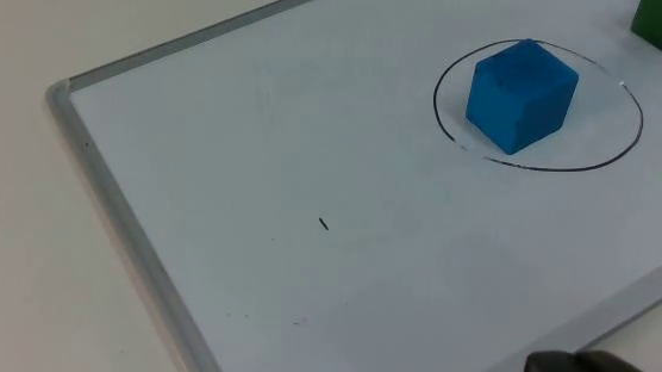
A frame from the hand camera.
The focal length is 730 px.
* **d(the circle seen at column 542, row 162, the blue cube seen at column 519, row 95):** 6 cm
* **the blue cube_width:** 7 cm
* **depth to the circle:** 51 cm
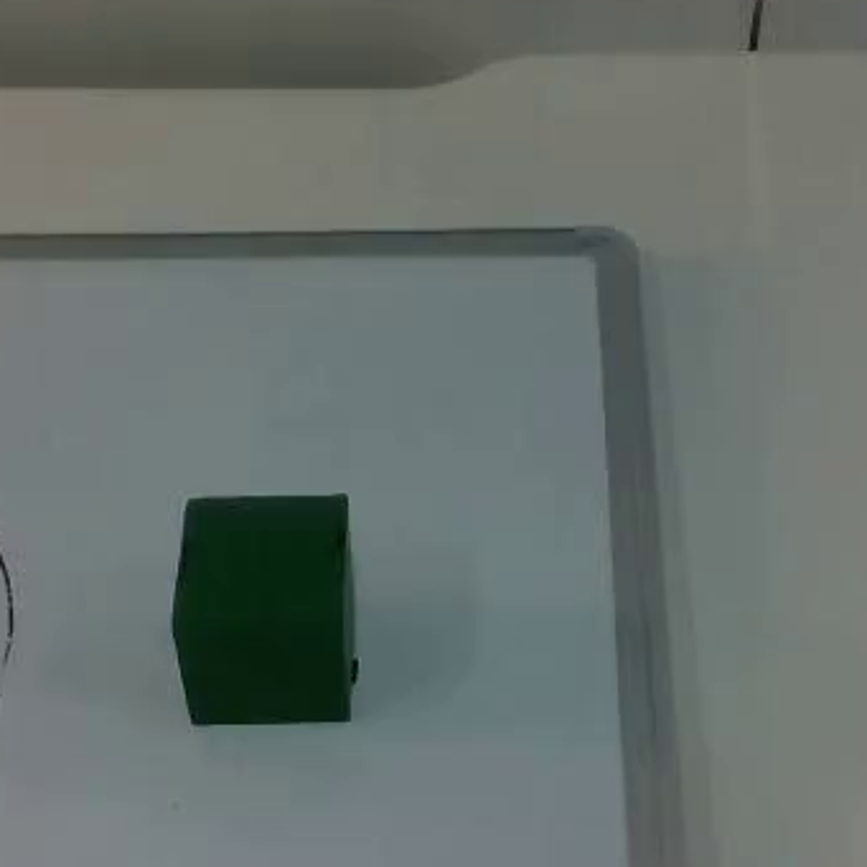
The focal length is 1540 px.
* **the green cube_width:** 5 cm
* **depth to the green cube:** 44 cm
